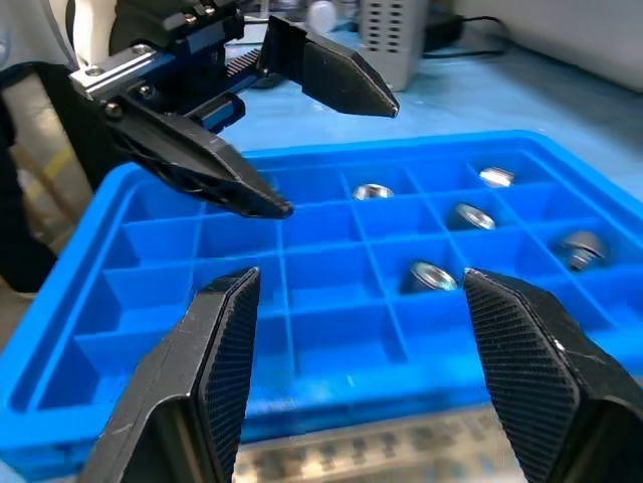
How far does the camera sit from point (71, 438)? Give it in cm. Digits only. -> 15
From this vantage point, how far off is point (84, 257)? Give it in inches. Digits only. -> 9
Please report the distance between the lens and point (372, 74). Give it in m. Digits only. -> 0.17
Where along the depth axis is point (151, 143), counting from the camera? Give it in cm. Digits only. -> 14
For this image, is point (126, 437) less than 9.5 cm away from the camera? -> yes
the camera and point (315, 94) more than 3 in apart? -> yes
